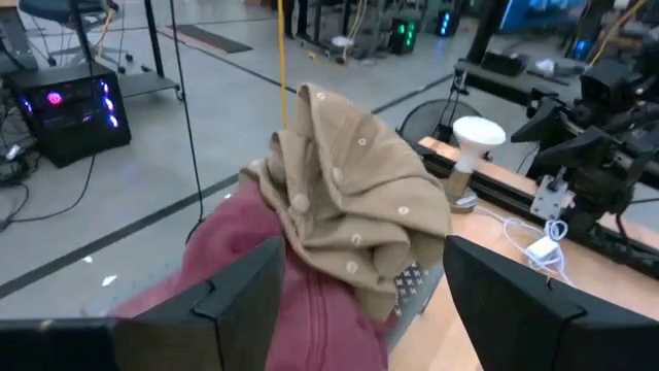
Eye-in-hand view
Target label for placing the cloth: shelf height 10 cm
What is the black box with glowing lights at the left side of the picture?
It looks like a desktop computer tower.
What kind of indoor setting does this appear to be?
A robotics lab or workshop
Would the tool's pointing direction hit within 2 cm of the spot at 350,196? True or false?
false
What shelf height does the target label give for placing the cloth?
10 cm
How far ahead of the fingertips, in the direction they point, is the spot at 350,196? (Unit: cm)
approximately 15.5 cm
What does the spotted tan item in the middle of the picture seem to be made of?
It seems to be made of soft fabric.
